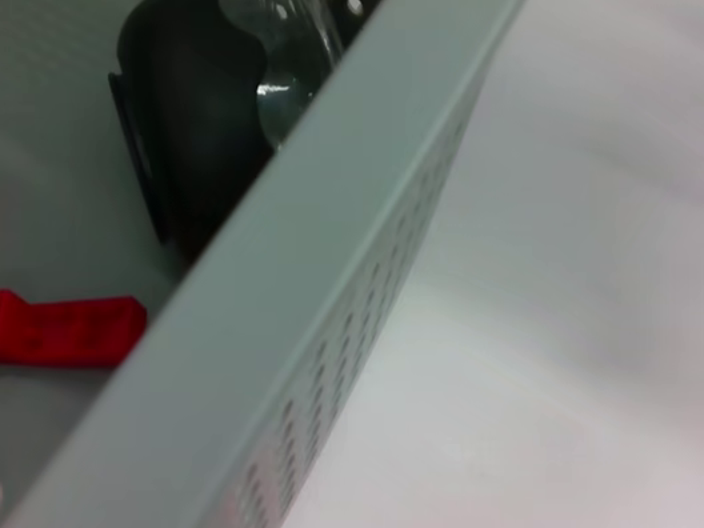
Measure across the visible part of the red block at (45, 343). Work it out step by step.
Actual size ≈ 1.6 cm
Edge pixels: (44, 367), (47, 303)
Size in pixels = √((47 − 44)² + (367 − 303)²) = 64 px
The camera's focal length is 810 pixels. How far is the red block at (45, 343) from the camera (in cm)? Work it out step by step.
Depth = focal length × actual size ÷ size in pixels = 810 × 1.6 ÷ 64 = 20.2 cm
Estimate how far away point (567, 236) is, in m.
0.232
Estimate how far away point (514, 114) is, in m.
0.251
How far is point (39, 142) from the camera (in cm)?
24.8
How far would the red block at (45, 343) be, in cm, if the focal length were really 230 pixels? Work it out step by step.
Depth = focal length × actual size ÷ size in pixels = 230 × 1.6 ÷ 64 = 5.8 cm
